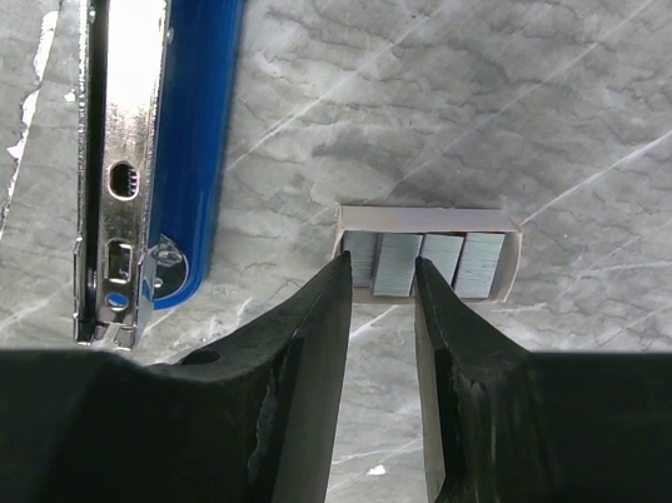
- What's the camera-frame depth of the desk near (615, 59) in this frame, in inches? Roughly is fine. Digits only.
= 5
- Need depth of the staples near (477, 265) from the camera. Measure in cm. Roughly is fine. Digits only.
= 16
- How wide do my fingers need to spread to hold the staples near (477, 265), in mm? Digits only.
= 12
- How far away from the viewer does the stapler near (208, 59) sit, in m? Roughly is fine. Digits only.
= 0.12
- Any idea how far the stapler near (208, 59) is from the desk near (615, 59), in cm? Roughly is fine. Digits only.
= 11
